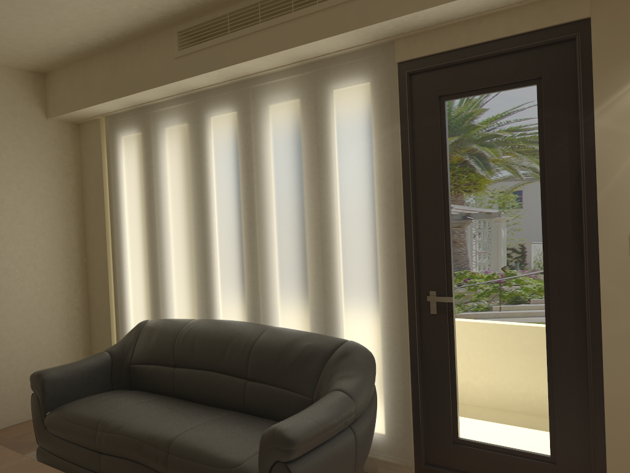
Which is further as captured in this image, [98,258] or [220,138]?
[98,258]

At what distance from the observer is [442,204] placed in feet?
10.0

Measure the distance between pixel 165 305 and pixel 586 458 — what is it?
3140 mm

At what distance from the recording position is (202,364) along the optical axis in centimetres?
358

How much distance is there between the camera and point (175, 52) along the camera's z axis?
3814mm

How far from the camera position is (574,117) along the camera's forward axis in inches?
104

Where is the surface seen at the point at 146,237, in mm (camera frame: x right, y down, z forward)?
(-1409, 8, 4553)

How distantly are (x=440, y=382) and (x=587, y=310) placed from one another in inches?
35.4

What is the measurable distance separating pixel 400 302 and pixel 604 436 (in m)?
1.20

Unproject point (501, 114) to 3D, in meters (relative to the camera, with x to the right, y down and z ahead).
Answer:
(0.99, -0.64, 2.88)

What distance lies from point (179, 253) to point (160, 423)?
1537 millimetres

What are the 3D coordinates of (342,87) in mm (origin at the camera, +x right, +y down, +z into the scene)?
(169, -915, 3362)

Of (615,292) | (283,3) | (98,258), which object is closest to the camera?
(615,292)

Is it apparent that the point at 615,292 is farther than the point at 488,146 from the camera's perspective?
No

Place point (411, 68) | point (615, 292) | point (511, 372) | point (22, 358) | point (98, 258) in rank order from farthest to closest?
point (98, 258), point (22, 358), point (411, 68), point (511, 372), point (615, 292)

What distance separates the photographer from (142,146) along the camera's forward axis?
4.53m

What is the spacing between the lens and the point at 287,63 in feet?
11.5

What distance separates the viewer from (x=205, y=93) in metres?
4.07

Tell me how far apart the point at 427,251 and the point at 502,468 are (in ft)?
4.03

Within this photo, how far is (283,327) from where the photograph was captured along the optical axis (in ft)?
11.4

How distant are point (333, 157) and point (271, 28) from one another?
0.86 meters

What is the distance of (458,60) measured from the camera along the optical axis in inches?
116
